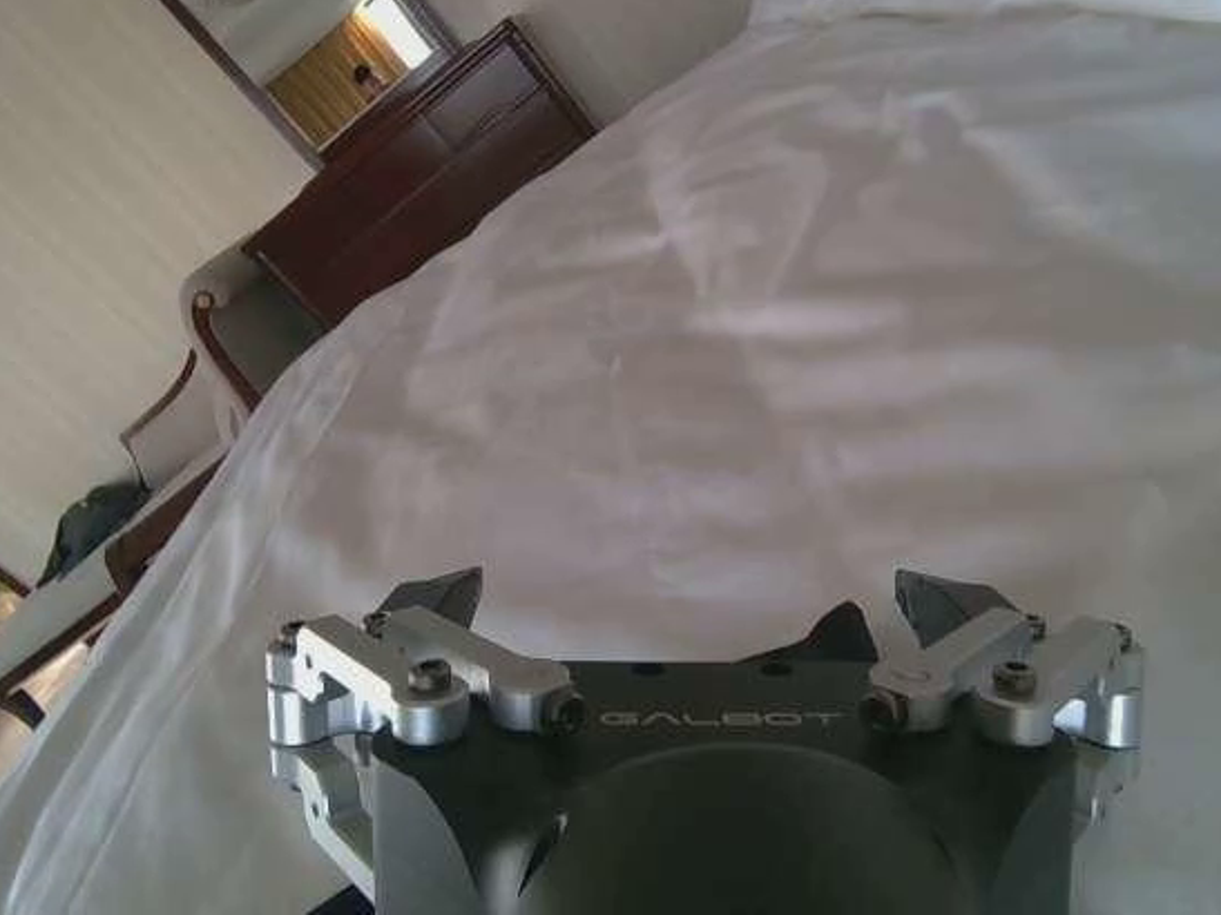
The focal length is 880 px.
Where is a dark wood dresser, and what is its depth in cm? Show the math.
Pixel: (452, 146)
Opposite edges: (282, 282), (548, 72)
Apparent size = √((548 − 282)² + (282 − 72)²) = 339 px
True size ≈ 114.0 cm
Distance from the camera = focal length × true size ÷ apparent size = 880 × 114.0 ÷ 339 = 295.9 cm
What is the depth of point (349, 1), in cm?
299.9
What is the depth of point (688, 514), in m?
0.353
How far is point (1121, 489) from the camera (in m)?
0.225
